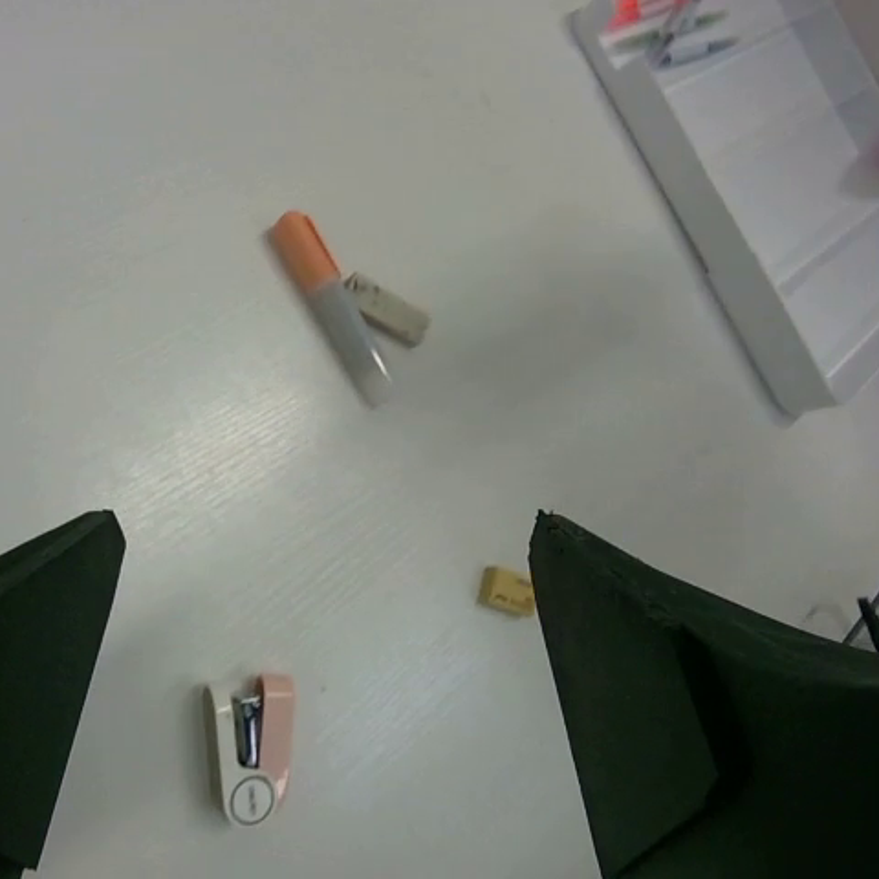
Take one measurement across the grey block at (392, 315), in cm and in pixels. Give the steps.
Physical size: about 5.5 cm
Opposite edges: (345, 287), (425, 335)
Size in the image = sqrt((425 - 345)^2 + (335 - 287)^2) = 93 px
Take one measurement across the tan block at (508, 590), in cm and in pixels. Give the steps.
Physical size: about 2.5 cm
Opposite edges: (505, 613), (512, 569)
Size in the image = sqrt((512 - 505)^2 + (613 - 569)^2) = 45 px
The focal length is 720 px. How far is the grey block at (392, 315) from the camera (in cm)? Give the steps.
Distance = focal length * physical size / size in the image = 720 * 5.5 / 93 = 42.6 cm
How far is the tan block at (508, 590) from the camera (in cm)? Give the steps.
Distance = focal length * physical size / size in the image = 720 * 2.5 / 45 = 40.0 cm
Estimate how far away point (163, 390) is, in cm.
36.6
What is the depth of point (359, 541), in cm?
39.6
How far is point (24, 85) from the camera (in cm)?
36.3
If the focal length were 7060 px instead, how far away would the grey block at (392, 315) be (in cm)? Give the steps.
Distance = focal length * physical size / size in the image = 7060 * 5.5 / 93 = 417.5 cm
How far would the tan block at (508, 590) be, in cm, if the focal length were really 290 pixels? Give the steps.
Distance = focal length * physical size / size in the image = 290 * 2.5 / 45 = 16.1 cm
